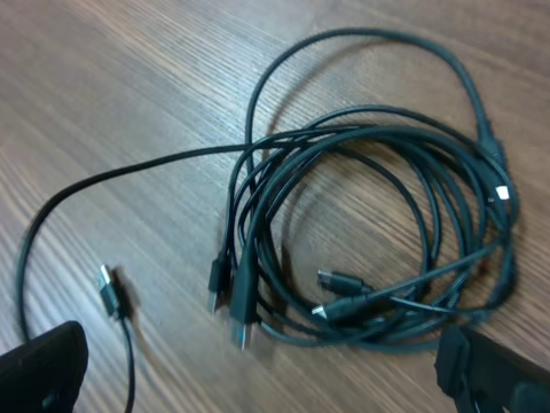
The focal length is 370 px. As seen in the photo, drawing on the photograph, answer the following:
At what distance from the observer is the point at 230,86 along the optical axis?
238mm

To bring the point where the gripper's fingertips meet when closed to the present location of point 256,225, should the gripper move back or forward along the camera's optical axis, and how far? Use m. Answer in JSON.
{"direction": "forward", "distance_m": 0.097}

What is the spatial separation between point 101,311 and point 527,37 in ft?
0.941

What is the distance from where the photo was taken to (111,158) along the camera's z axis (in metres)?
0.254

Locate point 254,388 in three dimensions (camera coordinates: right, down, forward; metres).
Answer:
(-0.011, 0.095, 0.193)

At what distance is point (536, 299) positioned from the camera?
16.7 centimetres

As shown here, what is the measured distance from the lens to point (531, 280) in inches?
6.67

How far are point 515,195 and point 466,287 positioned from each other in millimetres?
49

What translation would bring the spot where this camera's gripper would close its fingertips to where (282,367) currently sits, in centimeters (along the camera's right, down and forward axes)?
(0.6, 4.9, 9.7)

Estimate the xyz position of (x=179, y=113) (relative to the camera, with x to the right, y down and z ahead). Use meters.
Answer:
(-0.064, -0.062, 0.246)

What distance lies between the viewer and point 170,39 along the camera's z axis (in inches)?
10.32

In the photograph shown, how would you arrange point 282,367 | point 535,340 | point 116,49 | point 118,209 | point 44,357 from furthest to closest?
point 116,49, point 118,209, point 282,367, point 535,340, point 44,357

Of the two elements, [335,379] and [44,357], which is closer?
[44,357]

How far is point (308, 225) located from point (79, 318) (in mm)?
159

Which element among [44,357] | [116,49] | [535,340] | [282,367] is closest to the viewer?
[44,357]

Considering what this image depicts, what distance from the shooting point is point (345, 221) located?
0.652 ft

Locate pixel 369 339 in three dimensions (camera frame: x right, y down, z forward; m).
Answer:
(0.046, 0.064, 0.181)

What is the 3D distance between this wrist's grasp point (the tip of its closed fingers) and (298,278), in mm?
106

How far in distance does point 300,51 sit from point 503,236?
0.153 meters

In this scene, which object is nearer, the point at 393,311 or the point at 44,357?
the point at 44,357

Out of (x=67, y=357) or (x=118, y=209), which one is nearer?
(x=67, y=357)

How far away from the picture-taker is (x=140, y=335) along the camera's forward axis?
0.219 metres

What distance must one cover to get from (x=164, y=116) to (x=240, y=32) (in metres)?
0.075

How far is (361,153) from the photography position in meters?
0.204

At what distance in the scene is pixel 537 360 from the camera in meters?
0.162

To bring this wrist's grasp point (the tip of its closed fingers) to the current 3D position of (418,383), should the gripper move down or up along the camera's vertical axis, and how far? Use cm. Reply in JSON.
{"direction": "down", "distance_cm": 4.8}

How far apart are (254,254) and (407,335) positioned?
8.2cm
